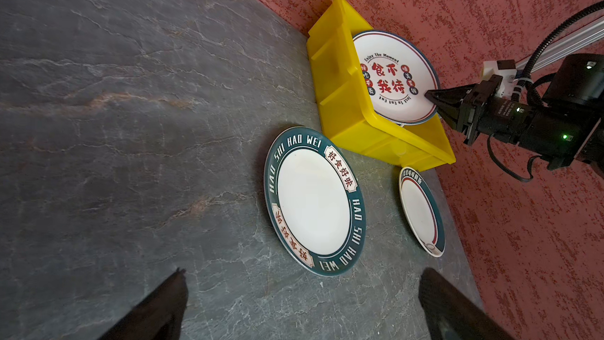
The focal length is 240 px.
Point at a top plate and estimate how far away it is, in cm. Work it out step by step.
Pixel: (398, 72)
Endpoints: (386, 32), (415, 124)
Span in pixels = √((415 − 386)² + (124 − 32)²) = 96 px
Actual span ≈ 18.0 cm
Depth = focal length × actual span / span in pixels = 240 × 18.0 / 96 = 45.0 cm
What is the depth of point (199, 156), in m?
0.238
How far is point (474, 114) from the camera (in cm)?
36.9
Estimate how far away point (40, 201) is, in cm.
15.4
